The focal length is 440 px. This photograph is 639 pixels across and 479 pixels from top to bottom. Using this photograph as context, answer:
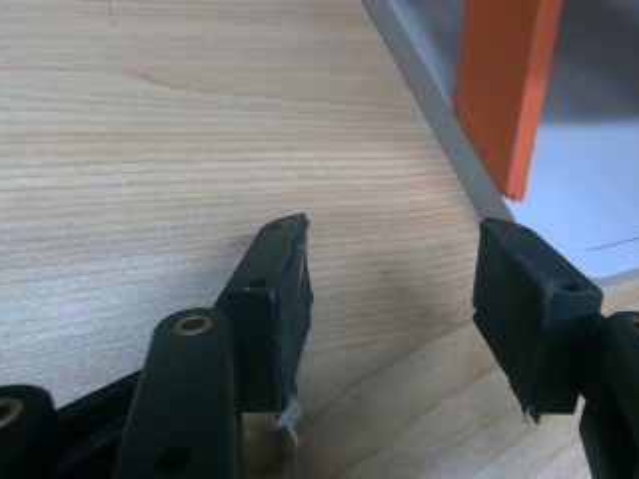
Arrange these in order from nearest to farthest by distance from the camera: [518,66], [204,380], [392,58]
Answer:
1. [204,380]
2. [518,66]
3. [392,58]

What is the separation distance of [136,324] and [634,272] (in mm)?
142

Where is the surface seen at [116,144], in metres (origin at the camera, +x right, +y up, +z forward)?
(-0.055, 0.026, 0.122)

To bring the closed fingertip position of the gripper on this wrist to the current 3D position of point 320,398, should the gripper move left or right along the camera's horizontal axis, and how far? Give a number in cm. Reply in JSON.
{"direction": "left", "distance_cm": 1.8}

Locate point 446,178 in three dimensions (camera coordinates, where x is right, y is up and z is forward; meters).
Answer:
(0.043, 0.020, 0.143)

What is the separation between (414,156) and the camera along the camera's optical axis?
0.145 meters

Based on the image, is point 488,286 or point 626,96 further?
point 626,96

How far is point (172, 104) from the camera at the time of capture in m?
0.134

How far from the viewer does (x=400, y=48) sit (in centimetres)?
16.6

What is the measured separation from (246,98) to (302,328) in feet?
0.282

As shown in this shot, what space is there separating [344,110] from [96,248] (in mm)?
88

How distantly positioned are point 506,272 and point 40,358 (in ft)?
0.312

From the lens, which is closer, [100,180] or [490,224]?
[490,224]

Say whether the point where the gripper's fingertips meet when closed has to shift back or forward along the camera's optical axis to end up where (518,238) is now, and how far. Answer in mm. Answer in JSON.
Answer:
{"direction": "back", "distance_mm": 27}

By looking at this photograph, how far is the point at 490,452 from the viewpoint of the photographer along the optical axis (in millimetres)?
100

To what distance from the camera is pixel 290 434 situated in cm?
9.4

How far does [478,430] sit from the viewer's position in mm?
102

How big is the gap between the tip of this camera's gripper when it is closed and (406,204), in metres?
0.029

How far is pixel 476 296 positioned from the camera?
0.332 ft

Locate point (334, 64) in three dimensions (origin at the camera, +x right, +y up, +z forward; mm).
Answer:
(6, 65, 160)

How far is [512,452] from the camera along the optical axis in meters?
0.101

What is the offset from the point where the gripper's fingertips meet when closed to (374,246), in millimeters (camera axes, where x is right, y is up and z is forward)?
(-3, 6, 11)

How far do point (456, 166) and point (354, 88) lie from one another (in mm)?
46

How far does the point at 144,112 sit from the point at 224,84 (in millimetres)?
27

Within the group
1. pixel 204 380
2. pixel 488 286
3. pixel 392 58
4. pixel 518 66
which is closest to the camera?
pixel 204 380

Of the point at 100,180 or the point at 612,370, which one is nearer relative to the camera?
the point at 612,370

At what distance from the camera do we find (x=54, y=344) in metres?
0.094
